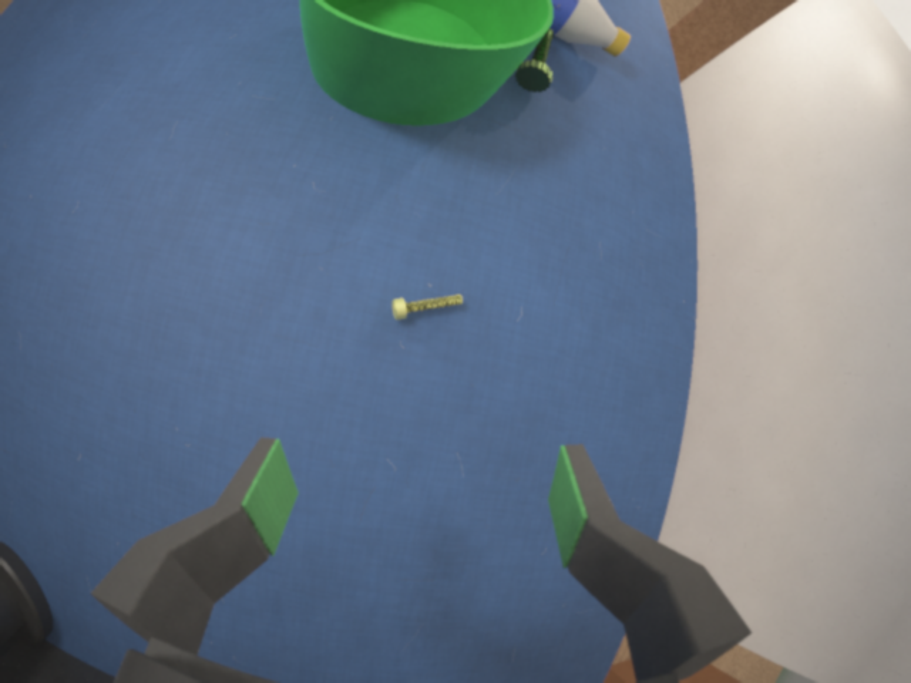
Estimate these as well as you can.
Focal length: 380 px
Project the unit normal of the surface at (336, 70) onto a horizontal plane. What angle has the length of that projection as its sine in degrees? 84 degrees.
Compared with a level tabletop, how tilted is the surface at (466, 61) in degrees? 88 degrees.
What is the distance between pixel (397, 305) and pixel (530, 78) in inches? 8.2 inches.
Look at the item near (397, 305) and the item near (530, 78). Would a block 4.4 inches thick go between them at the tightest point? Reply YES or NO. YES.
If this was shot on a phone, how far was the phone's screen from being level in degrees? 18 degrees.
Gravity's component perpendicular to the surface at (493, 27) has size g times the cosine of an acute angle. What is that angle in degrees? 83 degrees.
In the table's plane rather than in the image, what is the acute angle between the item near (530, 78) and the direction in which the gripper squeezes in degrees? 73 degrees.
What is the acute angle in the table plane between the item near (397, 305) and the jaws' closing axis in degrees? 12 degrees.
